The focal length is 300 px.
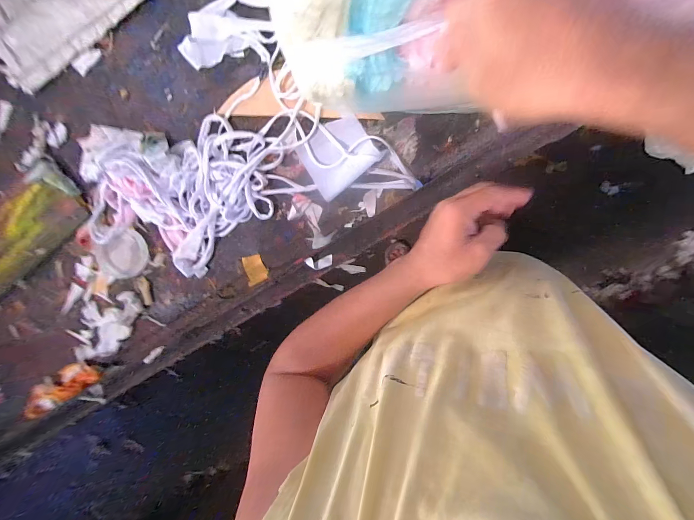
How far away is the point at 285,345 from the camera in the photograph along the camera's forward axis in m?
0.417

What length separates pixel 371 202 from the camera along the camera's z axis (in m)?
0.502

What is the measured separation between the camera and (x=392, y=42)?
0.879 ft

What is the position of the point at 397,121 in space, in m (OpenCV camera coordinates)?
(0.081, -0.221, 0.481)

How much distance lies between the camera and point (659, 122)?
160 millimetres

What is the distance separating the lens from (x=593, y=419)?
0.676 feet

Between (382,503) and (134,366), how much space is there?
0.605 m

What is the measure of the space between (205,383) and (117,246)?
1.006 ft

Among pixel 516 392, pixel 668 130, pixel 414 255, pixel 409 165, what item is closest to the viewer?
pixel 668 130

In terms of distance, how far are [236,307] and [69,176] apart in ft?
1.286

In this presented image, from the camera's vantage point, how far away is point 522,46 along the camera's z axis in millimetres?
174

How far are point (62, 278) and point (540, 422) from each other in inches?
32.45

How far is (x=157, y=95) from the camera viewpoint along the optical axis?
53.2 cm

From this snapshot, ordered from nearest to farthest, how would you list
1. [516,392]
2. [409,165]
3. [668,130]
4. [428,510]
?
[668,130]
[428,510]
[516,392]
[409,165]

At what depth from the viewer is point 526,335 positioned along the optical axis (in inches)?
11.38

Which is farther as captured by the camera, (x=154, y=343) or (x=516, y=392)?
(x=154, y=343)

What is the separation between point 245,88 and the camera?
49.9 centimetres

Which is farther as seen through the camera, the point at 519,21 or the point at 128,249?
the point at 128,249

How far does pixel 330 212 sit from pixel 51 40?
0.582 metres

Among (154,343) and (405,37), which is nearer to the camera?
(405,37)

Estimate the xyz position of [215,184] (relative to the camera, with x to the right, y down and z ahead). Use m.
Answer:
(-0.220, -0.127, 0.505)

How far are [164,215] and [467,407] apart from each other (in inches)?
21.10

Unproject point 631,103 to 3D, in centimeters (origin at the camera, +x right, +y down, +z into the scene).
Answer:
(15.3, -8.4, 16.2)
